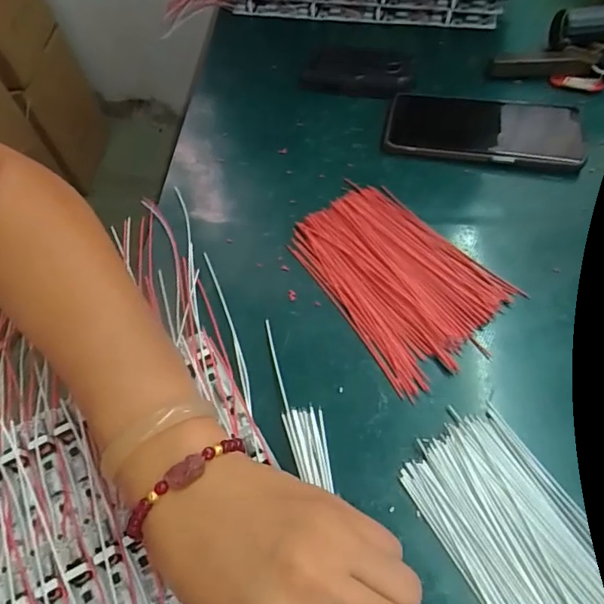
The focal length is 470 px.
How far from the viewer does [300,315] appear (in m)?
0.328

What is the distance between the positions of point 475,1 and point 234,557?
1.788 ft

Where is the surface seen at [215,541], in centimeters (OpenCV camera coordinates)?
(-3.5, 9.7, 19.0)

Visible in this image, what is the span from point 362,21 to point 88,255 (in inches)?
16.53

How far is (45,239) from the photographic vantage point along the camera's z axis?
0.893 ft

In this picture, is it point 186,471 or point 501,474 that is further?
point 501,474

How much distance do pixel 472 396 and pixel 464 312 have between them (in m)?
0.058

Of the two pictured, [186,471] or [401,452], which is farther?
[401,452]

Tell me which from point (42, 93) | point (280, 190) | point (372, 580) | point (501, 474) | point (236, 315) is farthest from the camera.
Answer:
point (42, 93)

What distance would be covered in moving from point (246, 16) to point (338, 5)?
110mm

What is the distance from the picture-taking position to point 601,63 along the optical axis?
1.378 ft

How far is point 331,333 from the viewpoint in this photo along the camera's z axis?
32.0cm

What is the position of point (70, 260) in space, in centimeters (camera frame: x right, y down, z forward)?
(-13.3, -2.4, 27.1)

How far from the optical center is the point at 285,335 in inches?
12.62

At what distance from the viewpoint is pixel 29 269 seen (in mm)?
268

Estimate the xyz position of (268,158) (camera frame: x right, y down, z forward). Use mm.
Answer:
(-29, -126, 413)

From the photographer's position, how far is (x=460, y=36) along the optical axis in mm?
486

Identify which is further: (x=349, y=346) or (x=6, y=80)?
(x=6, y=80)

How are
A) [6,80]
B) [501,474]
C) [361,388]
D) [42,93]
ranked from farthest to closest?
1. [42,93]
2. [6,80]
3. [361,388]
4. [501,474]

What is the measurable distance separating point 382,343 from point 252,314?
9.2cm

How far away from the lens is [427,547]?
248mm

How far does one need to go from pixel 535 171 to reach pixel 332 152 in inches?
6.66

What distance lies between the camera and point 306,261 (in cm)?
34.8
